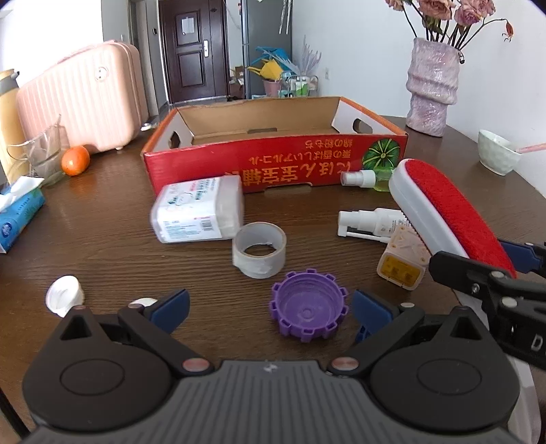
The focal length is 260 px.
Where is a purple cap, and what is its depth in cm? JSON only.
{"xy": [310, 310], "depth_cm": 16.5}
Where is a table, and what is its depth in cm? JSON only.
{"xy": [102, 239], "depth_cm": 24.8}
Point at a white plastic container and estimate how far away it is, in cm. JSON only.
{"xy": [200, 213], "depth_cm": 21.4}
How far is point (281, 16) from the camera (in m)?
2.127
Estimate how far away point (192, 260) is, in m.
0.226
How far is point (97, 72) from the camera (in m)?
0.331
